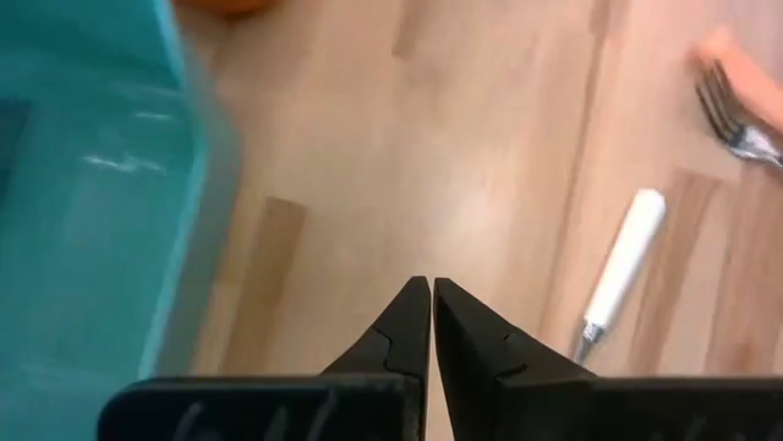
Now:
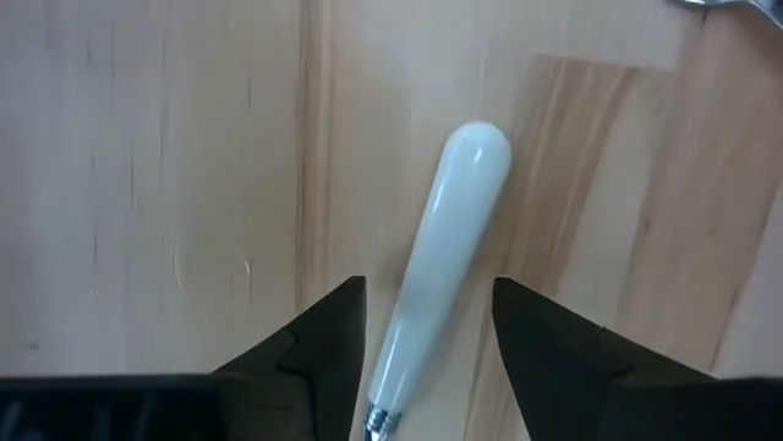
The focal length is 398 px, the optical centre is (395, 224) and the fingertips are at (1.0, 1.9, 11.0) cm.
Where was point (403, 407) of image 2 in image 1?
[608, 325]
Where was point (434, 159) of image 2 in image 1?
[629, 203]
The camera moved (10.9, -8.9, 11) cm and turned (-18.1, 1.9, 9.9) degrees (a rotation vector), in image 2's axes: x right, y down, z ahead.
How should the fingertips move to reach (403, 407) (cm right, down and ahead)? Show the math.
Same point in image 1: (608, 325)
Lens distortion: small
Without the rotation = (608, 325) rotated by (18.1, -1.9, -9.9) degrees = (591, 162)
Parallax in y = 162 - 407 = -245 px
Pixels from centre = 162 - 224 = -62 px
Depth = (focal length · move down - pixels from centre · move ahead) / parallax = (398 · (-8.9) - (-62) · 11) / (-245) = (-3542.2 - (-682)) / (-245) = -2860.2 / (-245) = 11.7 cm
Right of the camera = (x - centre x) · depth / focal length = (403 - 395) · 11.7 / 398 = 0.2 cm
Down from the camera = (y - centre y) · depth / focal length = (407 - 224) · 11.7 / 398 = 5.4 cm
From the fingertips = (right, down, depth) - fingertips = (0.2, 5.4, 11.7) - (1.0, 1.9, 11.0) = (-0.8, 3.5, 0.7) cm
Would closing now pinch that exact spot? no
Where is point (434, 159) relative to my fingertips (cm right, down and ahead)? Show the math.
Same point in image 1: (629, 203)
Lens distortion: small
Without the rotation = (629, 203) rotated by (18.1, -1.9, -9.9) degrees = (612, 29)
Parallax in x = 612 - 434 = 178 px
Pixels from centre = 612 - 395 = 217 px
Depth = (focal length · move right - pixels from centre · move ahead) / parallax = (398 · 10.9 - 217 · 11) / 178 = (4338.2 - 2387) / 178 = 1951.2 / 178 = 11.0 cm
Right of the camera = (x - centre x) · depth / focal length = (434 - 395) · 11.0 / 398 = 1.1 cm
Down from the camera = (y - centre y) · depth / focal length = (159 - 224) · 11.0 / 398 = -1.8 cm
From the fingertips = (right, down, depth) - fingertips = (1.1, -1.8, 11.0) - (1.0, 1.9, 11.0) = (0.1, -3.7, 0.0) cm
Would closing now pinch that exact spot? no
